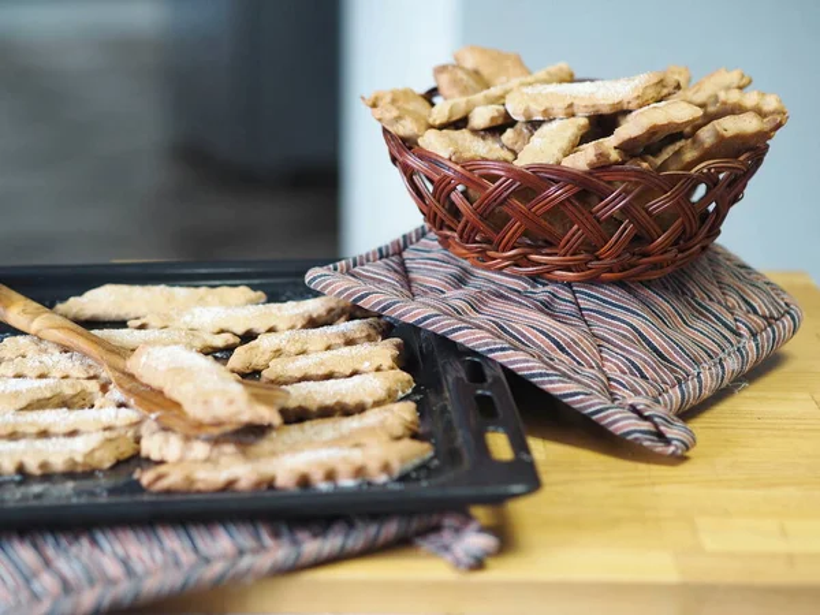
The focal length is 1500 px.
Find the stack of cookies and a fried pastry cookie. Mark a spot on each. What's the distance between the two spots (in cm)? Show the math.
Stack of cookies: at (581, 115), depth ≈ 73.6 cm
Fried pastry cookie: at (291, 469), depth ≈ 62.0 cm
Gap across the image ≈ 21.0 cm
Depth gap = 73.6 - 62.0 = 11.6 cm
Straight-line distance = sqrt(gap across the image^2 + depth gap^2) = sqrt(21.0^2 + 11.6^2) = 24.0 cm
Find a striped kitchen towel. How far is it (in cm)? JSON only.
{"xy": [585, 330], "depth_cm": 73.6}
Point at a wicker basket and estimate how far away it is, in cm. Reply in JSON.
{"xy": [573, 212], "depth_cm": 70.8}
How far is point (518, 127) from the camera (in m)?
0.753
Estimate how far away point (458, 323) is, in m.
0.719
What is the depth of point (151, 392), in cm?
67.2
